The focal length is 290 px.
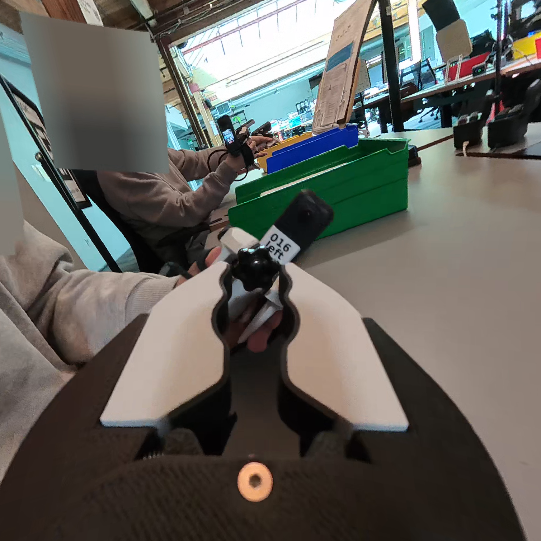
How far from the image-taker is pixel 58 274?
358 millimetres

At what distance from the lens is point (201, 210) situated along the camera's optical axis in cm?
105.8

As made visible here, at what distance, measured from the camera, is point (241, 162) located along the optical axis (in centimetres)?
103.6

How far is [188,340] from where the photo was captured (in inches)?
3.27

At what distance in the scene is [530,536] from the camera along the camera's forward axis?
0.123m

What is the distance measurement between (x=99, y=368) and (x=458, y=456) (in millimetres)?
85

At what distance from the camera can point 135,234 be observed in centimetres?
114.0

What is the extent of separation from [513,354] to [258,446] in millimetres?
182

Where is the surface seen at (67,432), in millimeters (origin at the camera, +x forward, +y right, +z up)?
(57, -43, -34)

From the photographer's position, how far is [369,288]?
319 mm

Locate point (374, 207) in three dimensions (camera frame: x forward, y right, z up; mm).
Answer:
(467, 160, 97)

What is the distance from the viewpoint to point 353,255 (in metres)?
0.399

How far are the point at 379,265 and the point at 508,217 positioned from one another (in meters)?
0.156

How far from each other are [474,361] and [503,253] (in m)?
0.152

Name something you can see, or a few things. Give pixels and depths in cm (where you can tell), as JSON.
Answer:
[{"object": "blue bin", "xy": [315, 146]}, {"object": "green bin", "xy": [322, 195]}, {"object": "grey table", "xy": [453, 273], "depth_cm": 29.5}]
